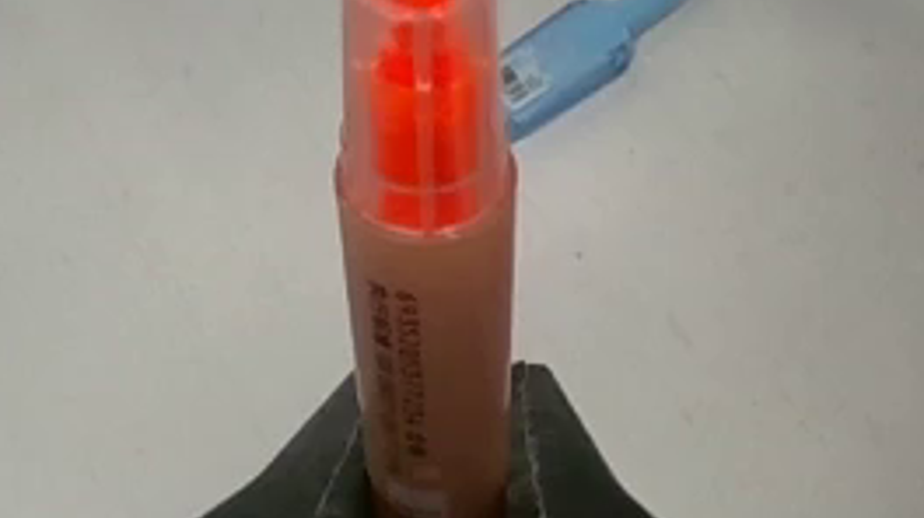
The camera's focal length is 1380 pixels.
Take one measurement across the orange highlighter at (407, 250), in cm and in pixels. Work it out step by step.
True size ~ 1.1 cm
Endpoints: (344, 250), (512, 250)
Apparent size = 512 - 344 = 168 px
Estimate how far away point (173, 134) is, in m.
0.451
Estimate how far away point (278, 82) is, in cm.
44.7
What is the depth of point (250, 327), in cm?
41.9
